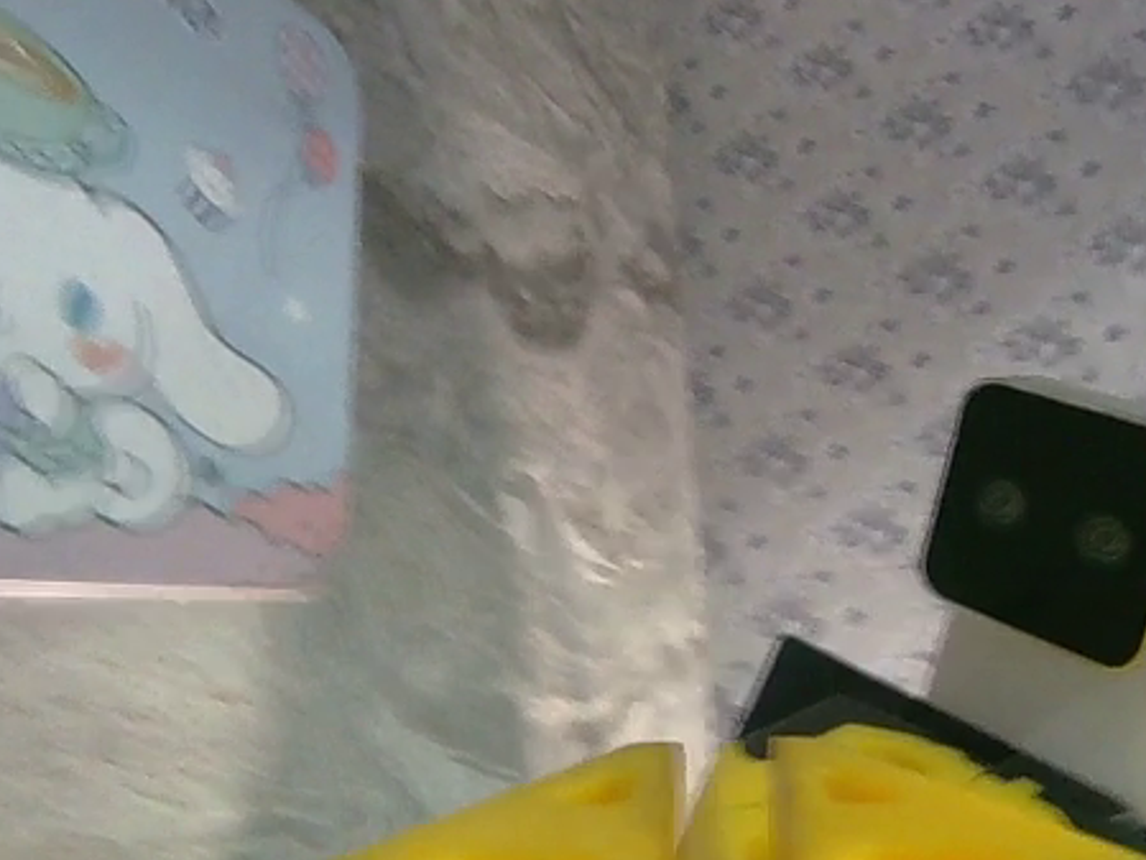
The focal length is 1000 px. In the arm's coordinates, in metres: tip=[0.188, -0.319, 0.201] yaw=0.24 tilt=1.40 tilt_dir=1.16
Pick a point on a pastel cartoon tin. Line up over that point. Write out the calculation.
Pastel cartoon tin: pixel (54, 264)
Spot straight below the gripper: left of the picture
Gap right in the picture ≈ 0.002 m
Gap up in the picture ≈ 0.080 m
Picture right, in the arm's axes = (cos(yaw), sin(yaw)) = (cos(0.24), sin(0.24)) = (0.971, 0.238)
Picture up, in the arm's axes = (-sin(yaw), cos(yaw)) = (-0.238, 0.971)
Move = gap right × picture right + gap up × picture up = 0.002 × (0.971, 0.238) + 0.080 × (-0.238, 0.971) = (-0.017, 0.078) m
Target = tip + move = (0.188, -0.319) + (-0.017, 0.078) = (0.171, -0.241) m
Length of the move = √((-0.017)² + 0.078²) = 0.080 m
Lined up before moving (within 0.02 m)? 0.080 ≥ 0.02, so no
